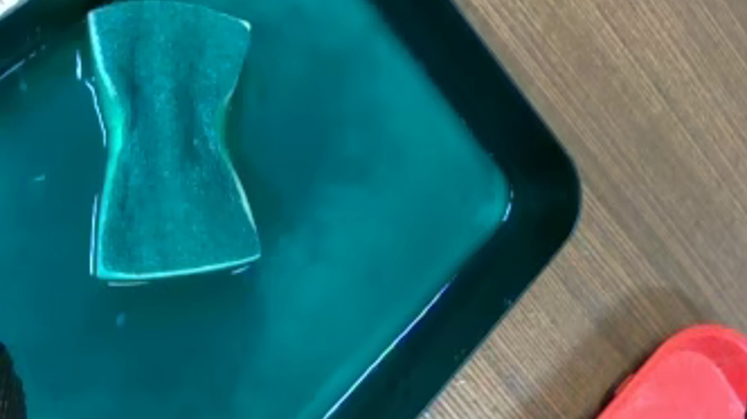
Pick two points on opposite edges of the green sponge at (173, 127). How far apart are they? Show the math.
Actual span ≈ 8.7 cm
Edges: (171, 2), (176, 272)
Span in the image = √((176 − 171)² + (272 − 2)²) = 270 px
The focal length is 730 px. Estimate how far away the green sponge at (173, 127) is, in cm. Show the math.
Distance = focal length × actual span / span in the image = 730 × 8.7 / 270 = 23.5 cm
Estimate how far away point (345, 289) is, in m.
0.286
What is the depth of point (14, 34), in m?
0.225
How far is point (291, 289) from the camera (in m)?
0.277
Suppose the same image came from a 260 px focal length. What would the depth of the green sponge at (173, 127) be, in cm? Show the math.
Distance = focal length × actual span / span in the image = 260 × 8.7 / 270 = 8.4 cm
